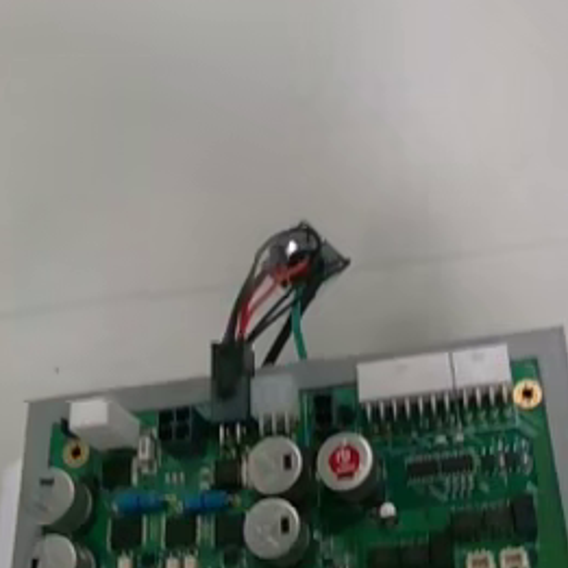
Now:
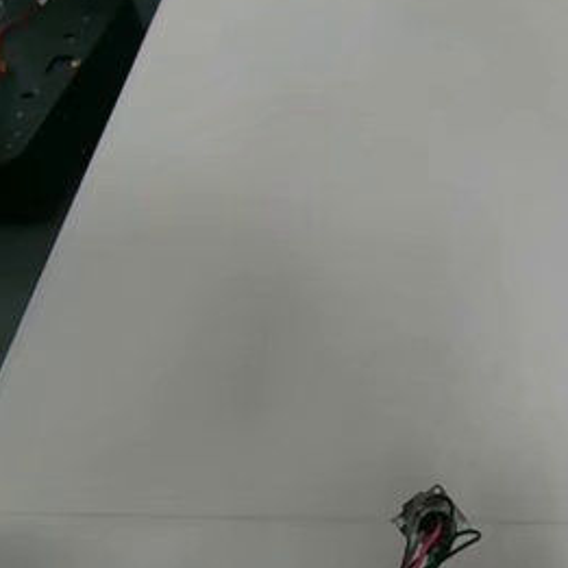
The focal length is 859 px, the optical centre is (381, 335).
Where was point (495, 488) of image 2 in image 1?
[381, 230]
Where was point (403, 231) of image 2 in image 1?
out of view
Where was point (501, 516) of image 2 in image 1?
[390, 258]
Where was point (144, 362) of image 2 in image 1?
out of view
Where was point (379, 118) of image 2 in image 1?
out of view
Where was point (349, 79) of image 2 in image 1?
out of view
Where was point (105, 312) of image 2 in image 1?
out of view
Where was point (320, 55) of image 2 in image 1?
out of view
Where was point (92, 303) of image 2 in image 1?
out of view
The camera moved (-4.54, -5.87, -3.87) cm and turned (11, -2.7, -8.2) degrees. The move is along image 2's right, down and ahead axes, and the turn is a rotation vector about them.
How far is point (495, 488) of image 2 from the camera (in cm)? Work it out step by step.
Same point in image 1: (381, 230)
Lens distortion: small
With the camera's turn undone = (381, 230) rotated by (-11, 2.7, 8.2) degrees = (425, 399)
Disparity in y = 399 - 488 = -89 px
Pixels from centre = 399 - 335 = 64 px
Depth = (focal length · move down - pixels from centre · move ahead) / disparity = (859 · (-5.87) - 64 · (-3.87)) / (-89) = (-5042.33 - (-247.68)) / (-89) = -4794.65 / (-89) = 53.9 cm
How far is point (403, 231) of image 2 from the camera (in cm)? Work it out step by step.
Same point in image 1: out of view, so can't triangulate
Depth ≈ 68.8 cm
